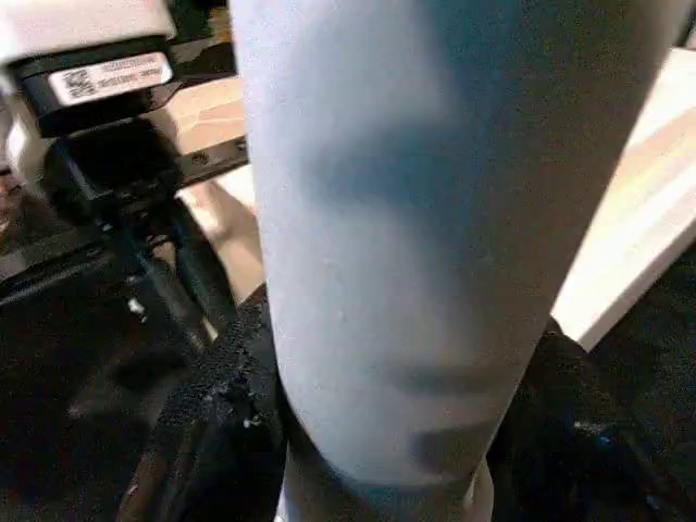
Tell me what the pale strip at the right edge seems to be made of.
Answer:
It looks like light wood or a pale painted board, though the glare makes it hard to be certain.
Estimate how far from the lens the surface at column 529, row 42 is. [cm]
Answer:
~3.7 cm
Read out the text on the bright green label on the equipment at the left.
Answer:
The label is white, not green, and its text is too blurry to read reliably.
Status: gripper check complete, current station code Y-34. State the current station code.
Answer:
The current station code is Y-34.
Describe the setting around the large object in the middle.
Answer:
It looks like an indoor workspace with dark areas below, pale boards, and some black and white equipment on the left.
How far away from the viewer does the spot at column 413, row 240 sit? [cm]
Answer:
~4.8 cm
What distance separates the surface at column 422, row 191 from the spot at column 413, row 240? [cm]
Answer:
~0.6 cm
